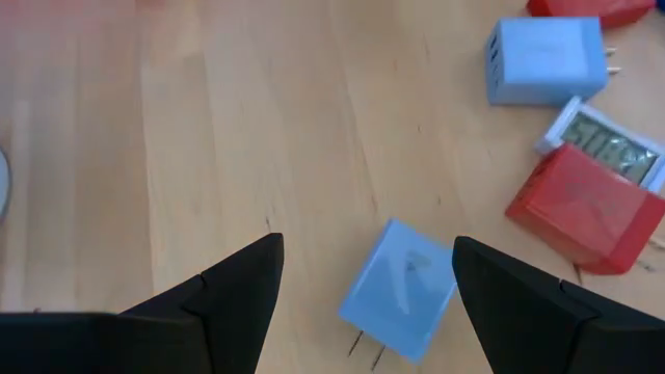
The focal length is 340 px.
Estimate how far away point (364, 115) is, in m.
0.22
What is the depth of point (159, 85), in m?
0.24
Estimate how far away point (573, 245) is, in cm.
17.0
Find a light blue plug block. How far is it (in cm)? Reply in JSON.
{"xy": [402, 290], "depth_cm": 16.3}
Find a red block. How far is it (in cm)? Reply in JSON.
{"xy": [589, 212], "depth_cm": 16.6}
